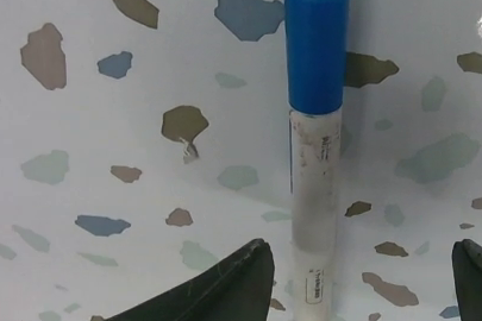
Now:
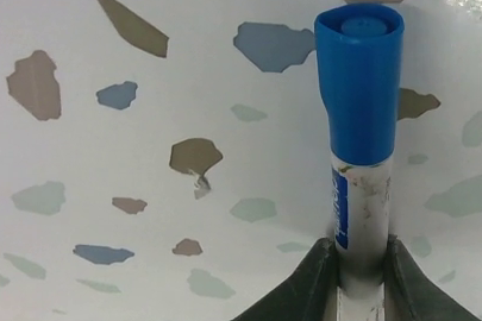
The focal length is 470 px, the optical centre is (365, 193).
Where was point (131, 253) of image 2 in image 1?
[128, 224]
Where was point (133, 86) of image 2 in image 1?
[129, 55]
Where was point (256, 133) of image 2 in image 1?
[237, 100]
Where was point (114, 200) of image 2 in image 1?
[113, 168]
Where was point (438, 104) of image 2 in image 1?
[397, 69]
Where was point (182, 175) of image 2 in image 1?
[173, 142]
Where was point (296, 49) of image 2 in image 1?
[269, 19]
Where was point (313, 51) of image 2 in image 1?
[283, 21]
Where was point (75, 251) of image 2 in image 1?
[77, 222]
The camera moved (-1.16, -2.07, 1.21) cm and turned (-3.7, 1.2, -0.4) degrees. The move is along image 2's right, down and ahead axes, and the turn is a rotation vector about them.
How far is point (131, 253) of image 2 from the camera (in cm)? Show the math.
Match in image 1: (128, 224)
Lens distortion: small
With the camera's turn undone = (128, 224) rotated by (3.7, -1.2, 0.4) degrees = (116, 192)
Shift in y = 192 - 253 = -61 px
Pixels from centre = 192 - 193 = -1 px
Depth = (focal length × move down - pixels from centre × move ahead) / shift = (470 × (-2.07) - (-1) × 1.21) / (-61) = (-972.9 - (-1.21)) / (-61) = -971.69 / (-61) = 15.9 cm
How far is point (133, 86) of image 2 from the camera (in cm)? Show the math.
Match in image 1: (129, 55)
Lens distortion: small
With the camera's turn undone = (129, 55) rotated by (3.7, -1.2, 0.4) degrees = (112, 18)
Shift in y = 18 - 86 = -68 px
Pixels from centre = 18 - 193 = -175 px
Depth = (focal length × move down - pixels from centre × move ahead) / shift = (470 × (-2.07) - (-175) × 1.21) / (-68) = (-972.9 - (-211.75)) / (-68) = -761.15 / (-68) = 11.2 cm
